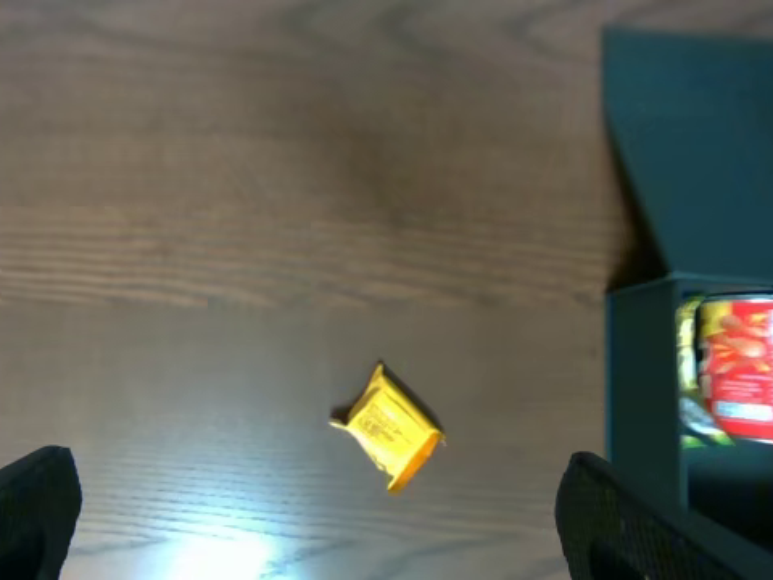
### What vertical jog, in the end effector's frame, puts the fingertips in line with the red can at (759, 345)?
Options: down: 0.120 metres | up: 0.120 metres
down: 0.120 metres

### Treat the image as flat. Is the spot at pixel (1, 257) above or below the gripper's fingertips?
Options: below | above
above

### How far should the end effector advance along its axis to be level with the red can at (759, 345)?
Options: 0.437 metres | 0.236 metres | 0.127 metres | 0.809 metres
0.236 metres

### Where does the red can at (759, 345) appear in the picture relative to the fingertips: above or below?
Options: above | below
above

